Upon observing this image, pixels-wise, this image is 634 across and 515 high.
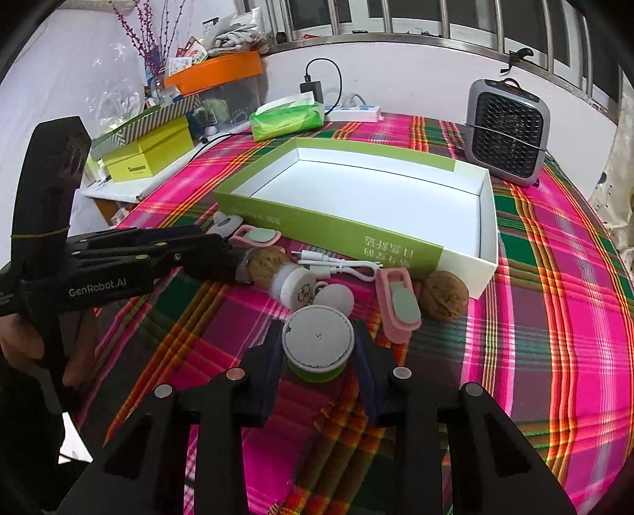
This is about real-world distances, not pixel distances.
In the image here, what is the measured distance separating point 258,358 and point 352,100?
55.8cm

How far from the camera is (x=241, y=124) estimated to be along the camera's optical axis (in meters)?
0.574

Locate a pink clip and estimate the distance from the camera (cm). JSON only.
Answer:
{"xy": [399, 304], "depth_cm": 12.7}

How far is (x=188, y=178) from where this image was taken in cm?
35.2

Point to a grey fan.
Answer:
[508, 131]

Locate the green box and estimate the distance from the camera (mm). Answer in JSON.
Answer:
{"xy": [317, 226], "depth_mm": 173}

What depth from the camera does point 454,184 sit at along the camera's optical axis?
8.84 inches

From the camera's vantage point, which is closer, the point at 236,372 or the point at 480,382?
the point at 236,372

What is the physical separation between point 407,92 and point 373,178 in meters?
0.416

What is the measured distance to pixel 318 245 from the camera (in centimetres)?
18.8

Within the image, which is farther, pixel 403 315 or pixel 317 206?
pixel 317 206

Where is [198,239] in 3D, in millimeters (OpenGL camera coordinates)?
(-77, 17, -147)

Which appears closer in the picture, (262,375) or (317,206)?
(262,375)

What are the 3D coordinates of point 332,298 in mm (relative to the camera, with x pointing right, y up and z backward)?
(10, -19, -144)

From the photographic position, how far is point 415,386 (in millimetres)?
67

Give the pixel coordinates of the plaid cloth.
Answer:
(555, 317)

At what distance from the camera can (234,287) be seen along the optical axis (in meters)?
0.177

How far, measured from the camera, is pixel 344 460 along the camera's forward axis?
9.2 cm

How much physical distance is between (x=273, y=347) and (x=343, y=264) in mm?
90

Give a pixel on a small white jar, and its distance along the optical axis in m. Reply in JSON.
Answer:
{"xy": [296, 288], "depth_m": 0.140}

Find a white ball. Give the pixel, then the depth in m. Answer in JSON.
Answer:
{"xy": [337, 298], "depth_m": 0.144}

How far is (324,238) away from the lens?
0.586 ft

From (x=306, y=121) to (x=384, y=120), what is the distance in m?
0.182
